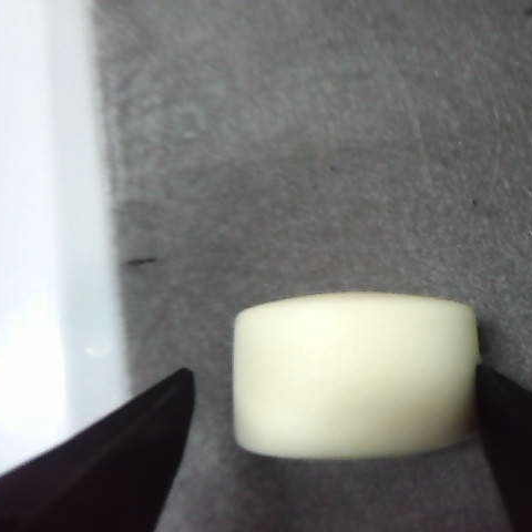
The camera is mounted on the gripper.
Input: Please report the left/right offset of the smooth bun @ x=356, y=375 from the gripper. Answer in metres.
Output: Right 0.004 m.
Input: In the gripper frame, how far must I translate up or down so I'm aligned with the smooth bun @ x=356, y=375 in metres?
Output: Up 0.013 m.
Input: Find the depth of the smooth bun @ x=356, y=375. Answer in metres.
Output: 0.103 m.
